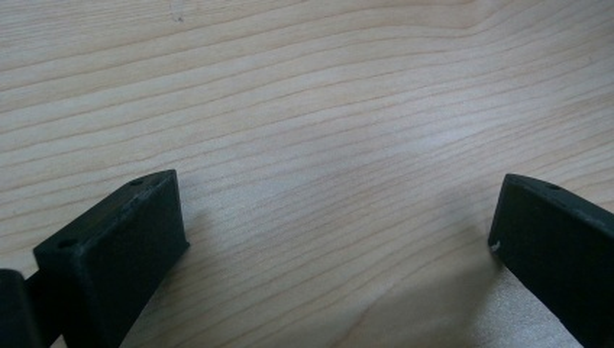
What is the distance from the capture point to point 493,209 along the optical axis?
10.2cm

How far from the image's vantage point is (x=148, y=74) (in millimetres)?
121

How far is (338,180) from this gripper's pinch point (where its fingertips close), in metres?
0.010

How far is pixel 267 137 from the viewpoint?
11.1 centimetres

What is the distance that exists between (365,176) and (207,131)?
5.8cm

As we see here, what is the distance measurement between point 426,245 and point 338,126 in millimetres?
50

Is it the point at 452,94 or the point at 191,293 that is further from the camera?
the point at 452,94

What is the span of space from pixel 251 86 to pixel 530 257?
0.103 metres

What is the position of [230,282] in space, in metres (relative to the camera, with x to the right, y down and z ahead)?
(-0.022, 0.031, 0.092)

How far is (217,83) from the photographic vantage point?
12.1cm

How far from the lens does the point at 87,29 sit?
130 mm

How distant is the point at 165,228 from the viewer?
2.95 inches

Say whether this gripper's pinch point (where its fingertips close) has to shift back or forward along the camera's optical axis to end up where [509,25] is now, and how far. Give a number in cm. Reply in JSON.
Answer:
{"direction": "forward", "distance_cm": 2.3}

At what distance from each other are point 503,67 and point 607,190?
0.189 ft

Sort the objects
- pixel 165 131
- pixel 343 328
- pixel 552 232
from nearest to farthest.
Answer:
pixel 552 232 < pixel 343 328 < pixel 165 131

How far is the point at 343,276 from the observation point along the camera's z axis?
9.3 cm

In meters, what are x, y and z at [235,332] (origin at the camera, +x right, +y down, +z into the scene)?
(-0.020, 0.043, 0.086)

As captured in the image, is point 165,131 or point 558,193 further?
point 165,131

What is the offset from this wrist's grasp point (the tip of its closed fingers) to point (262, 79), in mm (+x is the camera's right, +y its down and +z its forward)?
(-27, -44, 8)

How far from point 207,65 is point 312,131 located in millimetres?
50

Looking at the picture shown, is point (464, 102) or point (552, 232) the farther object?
point (464, 102)

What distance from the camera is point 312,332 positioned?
0.086 meters

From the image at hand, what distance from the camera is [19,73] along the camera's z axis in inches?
4.72

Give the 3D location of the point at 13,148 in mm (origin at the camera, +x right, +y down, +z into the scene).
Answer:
(-100, -9, 107)

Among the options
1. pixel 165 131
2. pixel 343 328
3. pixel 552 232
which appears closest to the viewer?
pixel 552 232

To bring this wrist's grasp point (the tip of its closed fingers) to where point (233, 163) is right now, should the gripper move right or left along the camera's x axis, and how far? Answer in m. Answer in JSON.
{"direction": "left", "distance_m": 0.035}

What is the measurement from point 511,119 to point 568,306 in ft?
0.242
